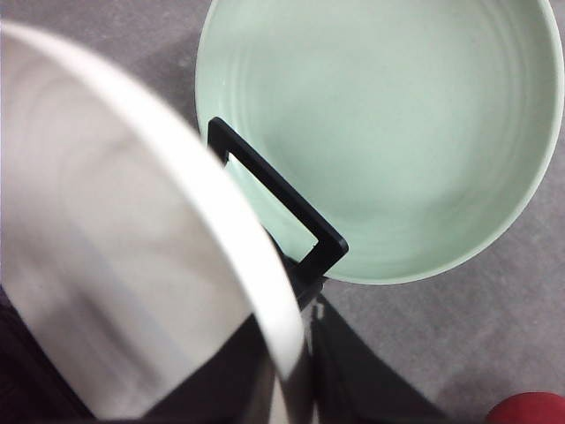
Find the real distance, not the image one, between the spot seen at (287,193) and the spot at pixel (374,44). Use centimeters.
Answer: 9.7
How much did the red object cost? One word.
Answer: Unknown
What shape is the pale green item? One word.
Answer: Round
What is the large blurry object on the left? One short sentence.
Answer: It looks like a white plate or dish.
